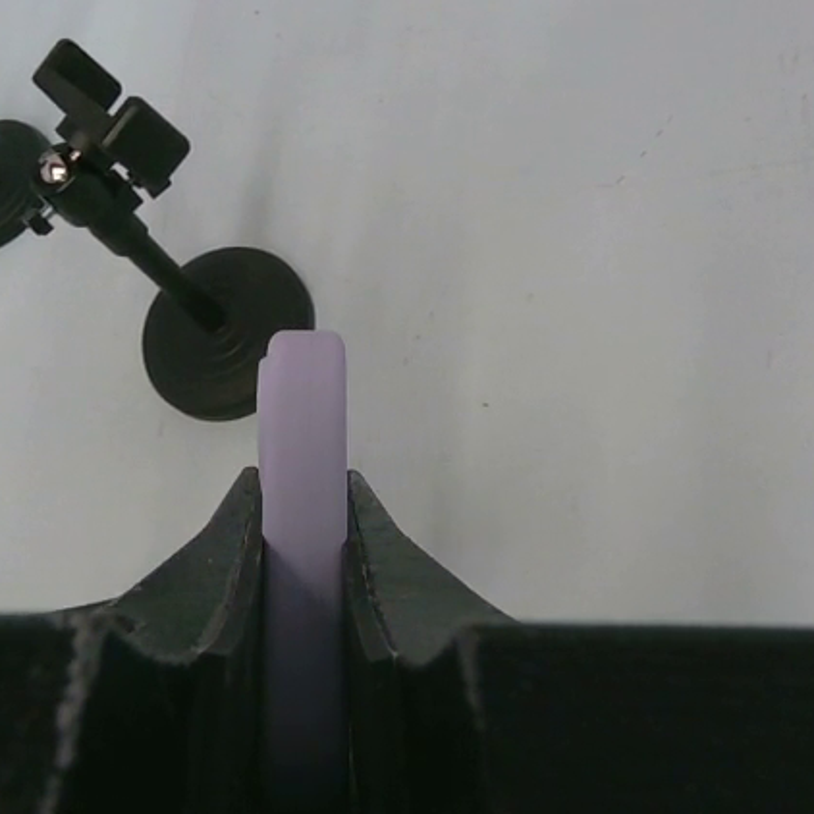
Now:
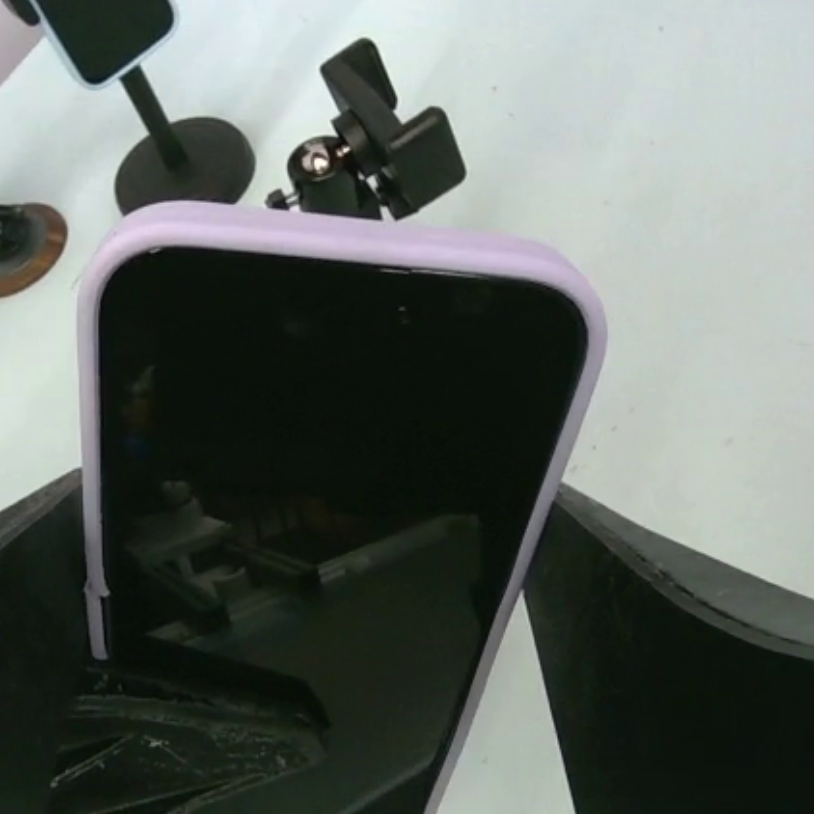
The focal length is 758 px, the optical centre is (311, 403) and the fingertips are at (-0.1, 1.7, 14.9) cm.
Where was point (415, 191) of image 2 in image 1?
[151, 174]
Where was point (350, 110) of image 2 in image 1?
[66, 117]
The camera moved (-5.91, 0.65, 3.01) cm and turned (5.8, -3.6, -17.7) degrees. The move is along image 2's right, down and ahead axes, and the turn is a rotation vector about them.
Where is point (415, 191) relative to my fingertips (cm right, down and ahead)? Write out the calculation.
In image 1: (151, 174)
Lens distortion: small
Corrected for the turn = (151, 174) rotated by (-5.8, 3.6, 17.7) degrees = (266, 227)
Disparity in x = 266 - 415 = -149 px
Pixels from centre = 266 - 311 = -45 px
Depth = (focal length * move right - pixels from centre * move ahead) / disparity = (758 * (-5.91) - (-45) * 3.01) / (-149) = (-4479.78 - (-135.45)) / (-149) = -4344.33 / (-149) = 29.2 cm
Right of the camera = (x - centre x) * depth / focal length = (415 - 311) * 29.2 / 758 = 4.0 cm
Down from the camera = (y - centre y) * depth / focal length = (191 - 403) * 29.2 / 758 = -8.2 cm
From the fingertips = (right, down, depth) - fingertips = (4.0, -8.2, 29.2) - (-0.1, 1.7, 14.9) = (4.1, -9.9, 14.3) cm
Is that point where the fingertips would close? no
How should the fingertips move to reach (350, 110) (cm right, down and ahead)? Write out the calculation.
In image 1: (66, 117)
Lens distortion: small
Corrected for the turn = (66, 117) rotated by (-5.8, 3.6, 17.7) degrees = (206, 154)
Disparity in x = 206 - 350 = -144 px
Pixels from centre = 206 - 311 = -105 px
Depth = (focal length * move right - pixels from centre * move ahead) / disparity = (758 * (-5.91) - (-105) * 3.01) / (-144) = (-4479.78 - (-316.05)) / (-144) = -4163.73 / (-144) = 28.9 cm
Right of the camera = (x - centre x) * depth / focal length = (350 - 311) * 28.9 / 758 = 1.5 cm
Down from the camera = (y - centre y) * depth / focal length = (110 - 403) * 28.9 / 758 = -11.2 cm
From the fingertips = (right, down, depth) - fingertips = (1.5, -11.2, 28.9) - (-0.1, 1.7, 14.9) = (1.6, -12.9, 14.0) cm
Is that point where the fingertips would close? no
